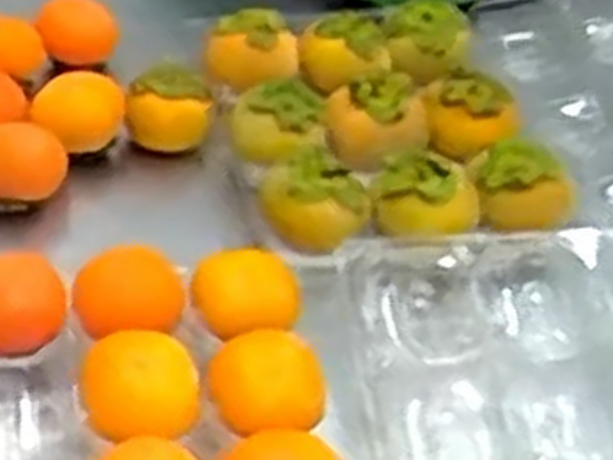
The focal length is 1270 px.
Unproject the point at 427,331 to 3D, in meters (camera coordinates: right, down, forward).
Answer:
(0.052, 0.044, 0.578)

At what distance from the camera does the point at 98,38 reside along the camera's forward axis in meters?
0.745

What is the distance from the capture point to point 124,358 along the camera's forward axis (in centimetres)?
54.9

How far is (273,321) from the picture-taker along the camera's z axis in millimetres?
576

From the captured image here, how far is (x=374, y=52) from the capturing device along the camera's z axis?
2.456 feet

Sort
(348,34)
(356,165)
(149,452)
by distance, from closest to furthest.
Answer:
(149,452) → (356,165) → (348,34)

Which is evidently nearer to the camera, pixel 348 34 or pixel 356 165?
pixel 356 165

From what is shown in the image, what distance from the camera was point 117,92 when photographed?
0.696 meters

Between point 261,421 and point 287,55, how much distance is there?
292 millimetres

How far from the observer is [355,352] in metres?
0.573

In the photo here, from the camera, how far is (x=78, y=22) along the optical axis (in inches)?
29.23

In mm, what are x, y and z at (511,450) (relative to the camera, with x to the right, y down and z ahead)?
(84, 92, 561)

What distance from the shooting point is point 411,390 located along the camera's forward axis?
56.8 centimetres

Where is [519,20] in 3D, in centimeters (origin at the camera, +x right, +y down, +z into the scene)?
(13.7, -13.7, 84.2)

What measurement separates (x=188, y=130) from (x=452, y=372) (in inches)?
8.62

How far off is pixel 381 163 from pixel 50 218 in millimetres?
177

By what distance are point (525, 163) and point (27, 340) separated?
27.4 cm

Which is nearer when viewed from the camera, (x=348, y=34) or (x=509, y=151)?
(x=509, y=151)

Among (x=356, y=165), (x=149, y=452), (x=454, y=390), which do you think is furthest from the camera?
(x=356, y=165)

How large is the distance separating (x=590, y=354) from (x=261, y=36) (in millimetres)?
275

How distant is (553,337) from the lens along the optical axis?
1.889 feet

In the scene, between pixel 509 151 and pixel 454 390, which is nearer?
pixel 454 390

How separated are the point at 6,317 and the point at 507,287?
23.0 cm
